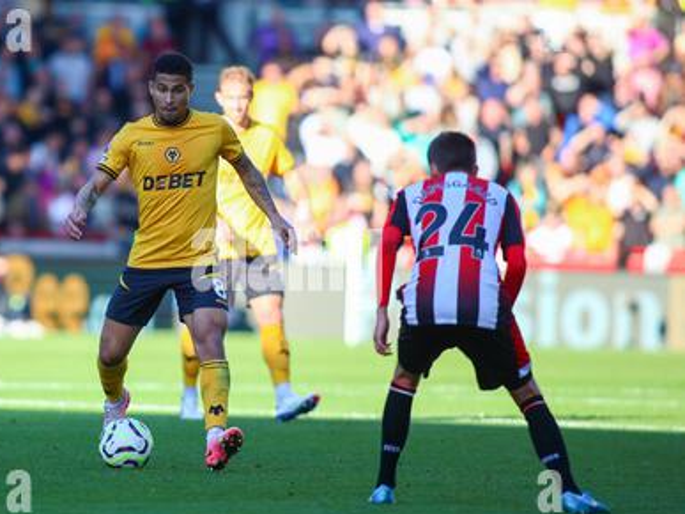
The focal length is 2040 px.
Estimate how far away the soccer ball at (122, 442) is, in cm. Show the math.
Opposite edges: (99, 442), (154, 442)
True size ≈ 30.6 cm
Size in pixels = 154 - 99 = 55 px
Depth = focal length × true size / size in pixels = 2040 × 30.6 / 55 = 1135.0 cm
